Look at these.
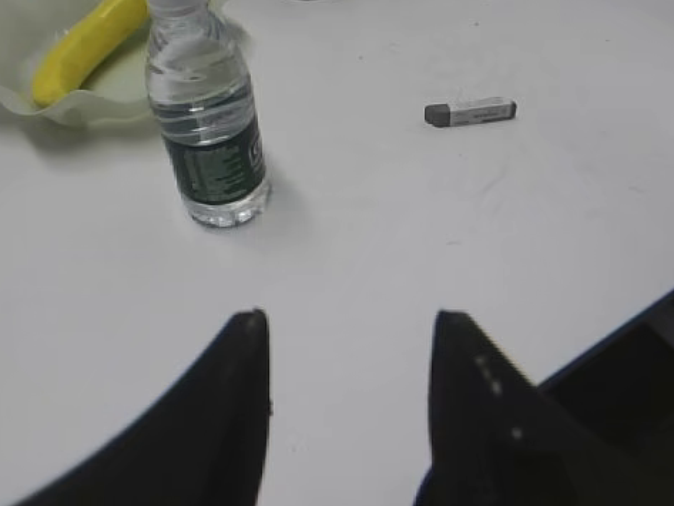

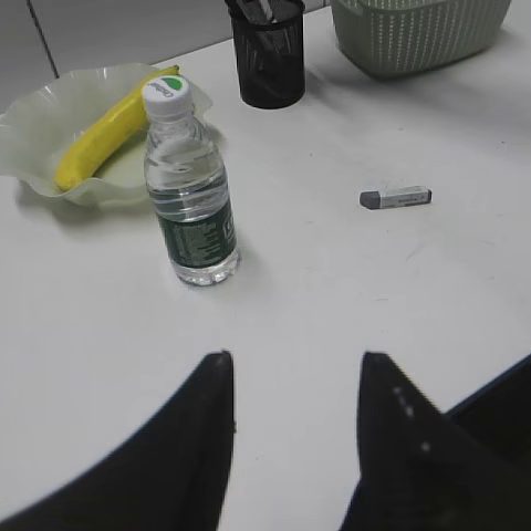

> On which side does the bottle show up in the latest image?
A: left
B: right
A
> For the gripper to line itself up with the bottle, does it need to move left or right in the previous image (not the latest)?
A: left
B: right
A
